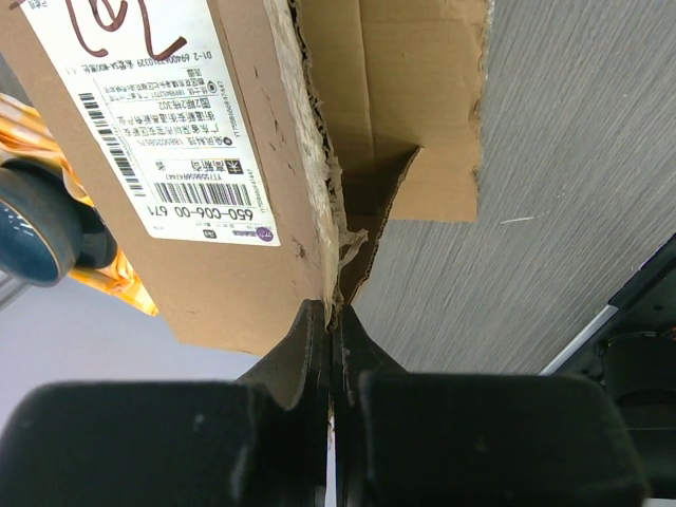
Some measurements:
Input: how far between the spot at pixel (145, 299) and the spot at pixel (106, 240)
Give it in centimeters.
Output: 10.4cm
Input: Which one is deeper in the image, the spot at pixel (427, 255) or the spot at pixel (588, 32)?
Output: the spot at pixel (427, 255)
Input: Identify whichever of the spot at pixel (145, 299) and the spot at pixel (660, 395) lies farther from the camera.
Output: the spot at pixel (145, 299)
Input: The spot at pixel (106, 240): more than 20cm from the lens or not?
Output: yes
Input: Camera-to-spot at pixel (34, 447) range? Give it in centimeters.
Output: 3.0cm
Input: What depth does the camera see the spot at pixel (427, 276) at? Give it in centimeters.
Output: 39.2cm
